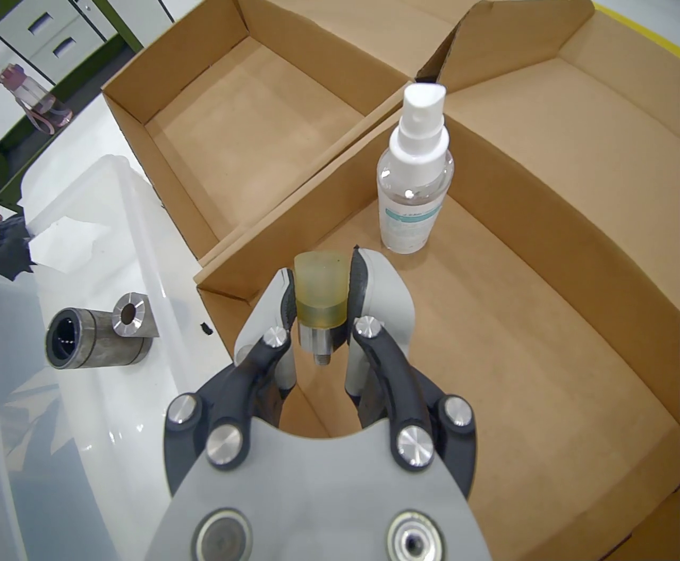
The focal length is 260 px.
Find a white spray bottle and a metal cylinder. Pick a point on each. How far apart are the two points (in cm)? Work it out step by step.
White spray bottle: pixel (416, 166), depth: about 11.2 cm
Metal cylinder: pixel (81, 338), depth: about 20.0 cm
Gap across the image: about 26.1 cm
Depth gap = 20.0 - 11.2 = 8.8 cm
Distance = sqrt(gap across the image^2 + depth gap^2) = sqrt(26.1^2 + 8.8^2) = 27.5 cm
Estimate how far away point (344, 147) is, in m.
0.18
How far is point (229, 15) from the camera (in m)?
0.32
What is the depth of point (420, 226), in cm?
16.1
